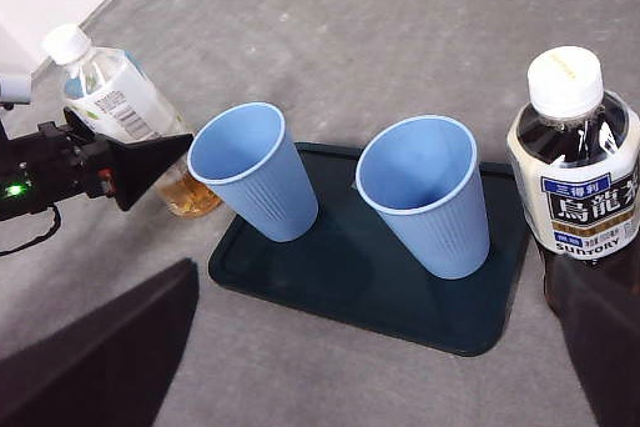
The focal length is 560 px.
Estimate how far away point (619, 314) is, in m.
0.094
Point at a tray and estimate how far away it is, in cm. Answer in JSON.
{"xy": [347, 271], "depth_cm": 45.3}
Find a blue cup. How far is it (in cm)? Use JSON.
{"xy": [242, 154], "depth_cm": 48.0}
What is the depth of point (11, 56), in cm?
140.2
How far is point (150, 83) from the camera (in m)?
0.485
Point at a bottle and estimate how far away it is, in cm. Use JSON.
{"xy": [574, 141], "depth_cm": 25.1}
